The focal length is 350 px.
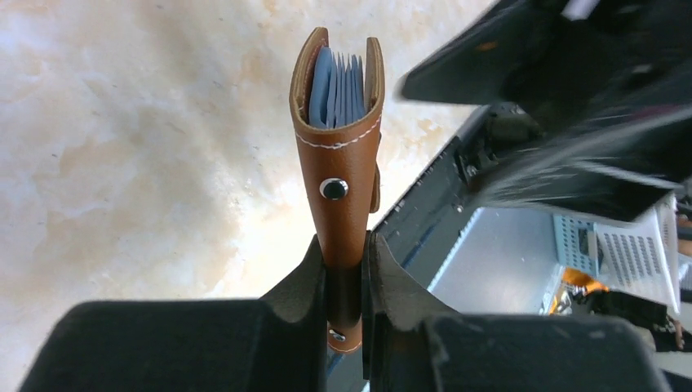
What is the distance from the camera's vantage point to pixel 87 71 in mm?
172

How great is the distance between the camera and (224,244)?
0.23 meters

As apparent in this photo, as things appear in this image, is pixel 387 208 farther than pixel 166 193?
Yes

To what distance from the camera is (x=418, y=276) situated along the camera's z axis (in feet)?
1.31

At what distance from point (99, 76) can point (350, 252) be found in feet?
0.54

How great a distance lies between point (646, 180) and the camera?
13.7 centimetres

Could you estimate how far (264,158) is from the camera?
249mm

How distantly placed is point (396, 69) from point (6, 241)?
313 mm

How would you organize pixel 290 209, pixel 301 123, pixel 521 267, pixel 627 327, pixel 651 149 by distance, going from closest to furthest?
1. pixel 627 327
2. pixel 301 123
3. pixel 651 149
4. pixel 290 209
5. pixel 521 267

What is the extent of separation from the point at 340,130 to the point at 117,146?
161 millimetres

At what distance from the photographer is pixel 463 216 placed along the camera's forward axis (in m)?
0.47

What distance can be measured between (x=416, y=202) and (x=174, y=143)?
0.26 metres

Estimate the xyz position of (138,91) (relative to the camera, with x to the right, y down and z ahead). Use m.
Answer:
(-0.115, -0.057, 0.189)

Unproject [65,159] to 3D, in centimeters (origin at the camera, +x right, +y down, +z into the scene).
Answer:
(-13.8, -1.8, 16.8)

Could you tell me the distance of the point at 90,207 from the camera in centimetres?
17.7

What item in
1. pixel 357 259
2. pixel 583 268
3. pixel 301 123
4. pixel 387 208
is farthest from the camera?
pixel 583 268

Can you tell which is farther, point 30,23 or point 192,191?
point 192,191

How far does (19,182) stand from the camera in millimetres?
157

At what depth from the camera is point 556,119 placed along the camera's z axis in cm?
17.5

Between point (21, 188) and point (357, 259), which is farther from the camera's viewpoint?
point (21, 188)

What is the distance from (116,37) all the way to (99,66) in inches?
0.71

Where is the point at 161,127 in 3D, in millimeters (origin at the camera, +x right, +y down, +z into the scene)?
(-108, -39, 199)

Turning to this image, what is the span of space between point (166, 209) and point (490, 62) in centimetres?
19.4
